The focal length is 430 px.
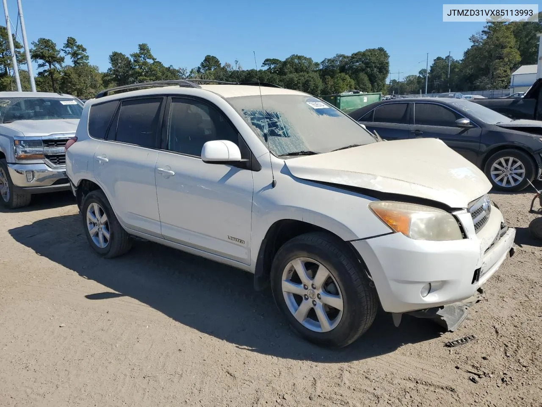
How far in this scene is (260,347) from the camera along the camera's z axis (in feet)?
10.4

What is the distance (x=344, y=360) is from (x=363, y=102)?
72.1ft

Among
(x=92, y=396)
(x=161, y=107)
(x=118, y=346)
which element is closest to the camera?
(x=92, y=396)

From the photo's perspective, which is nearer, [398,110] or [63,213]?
[63,213]

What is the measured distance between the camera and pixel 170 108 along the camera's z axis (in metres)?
4.09

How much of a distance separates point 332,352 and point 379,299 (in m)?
0.58

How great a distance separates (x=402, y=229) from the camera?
2621 millimetres

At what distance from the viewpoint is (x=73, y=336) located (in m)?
3.43

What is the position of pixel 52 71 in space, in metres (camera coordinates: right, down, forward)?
(-19.87, -12.04, 38.94)

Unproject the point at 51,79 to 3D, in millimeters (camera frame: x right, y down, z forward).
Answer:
(-20231, -11352, 39344)

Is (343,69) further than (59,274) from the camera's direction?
Yes

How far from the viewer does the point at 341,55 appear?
72.4 meters

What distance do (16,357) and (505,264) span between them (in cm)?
448

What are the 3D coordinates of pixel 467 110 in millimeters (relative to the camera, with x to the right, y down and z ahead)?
(3696, -1739, 8039)

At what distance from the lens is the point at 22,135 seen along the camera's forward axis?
7.10 meters

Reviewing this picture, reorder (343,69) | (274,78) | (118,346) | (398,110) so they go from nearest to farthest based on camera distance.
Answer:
(118,346), (274,78), (398,110), (343,69)

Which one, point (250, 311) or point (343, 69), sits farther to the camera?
point (343, 69)

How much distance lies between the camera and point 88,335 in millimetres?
3436

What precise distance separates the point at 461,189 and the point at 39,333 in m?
3.46

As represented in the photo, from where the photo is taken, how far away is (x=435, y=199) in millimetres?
2713

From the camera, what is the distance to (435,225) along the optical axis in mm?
2674

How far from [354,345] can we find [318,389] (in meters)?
0.56

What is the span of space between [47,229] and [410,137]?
653 centimetres
